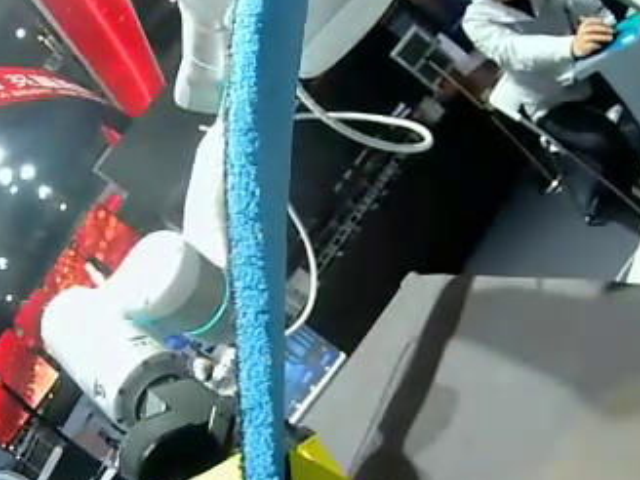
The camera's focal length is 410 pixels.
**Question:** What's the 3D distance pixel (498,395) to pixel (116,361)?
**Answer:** Just about 42.2 centimeters.

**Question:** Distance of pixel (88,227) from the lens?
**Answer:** I'd say 528.2 centimeters.

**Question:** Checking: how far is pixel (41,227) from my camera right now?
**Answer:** Close to 506.1 centimeters.

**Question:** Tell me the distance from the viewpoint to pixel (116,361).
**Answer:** Its depth is about 33.3 centimeters.

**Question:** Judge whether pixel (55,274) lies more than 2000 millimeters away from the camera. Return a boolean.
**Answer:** True

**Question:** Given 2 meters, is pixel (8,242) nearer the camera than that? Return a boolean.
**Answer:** False

